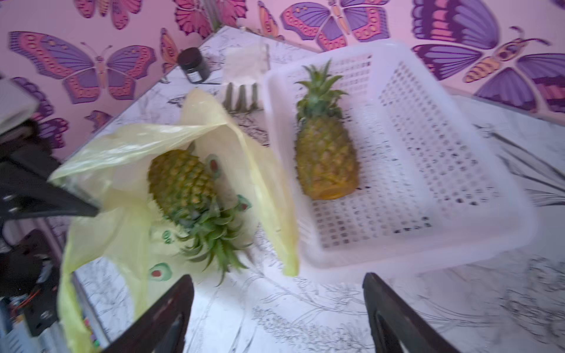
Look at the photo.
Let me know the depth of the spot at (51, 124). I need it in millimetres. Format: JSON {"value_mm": 524}
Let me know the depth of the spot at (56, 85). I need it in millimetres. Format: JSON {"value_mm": 500}
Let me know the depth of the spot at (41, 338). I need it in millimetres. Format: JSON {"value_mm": 326}
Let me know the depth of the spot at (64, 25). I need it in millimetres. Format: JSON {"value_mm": 467}
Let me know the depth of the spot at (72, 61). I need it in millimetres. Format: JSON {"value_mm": 504}
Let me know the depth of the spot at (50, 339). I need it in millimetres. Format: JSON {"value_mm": 323}
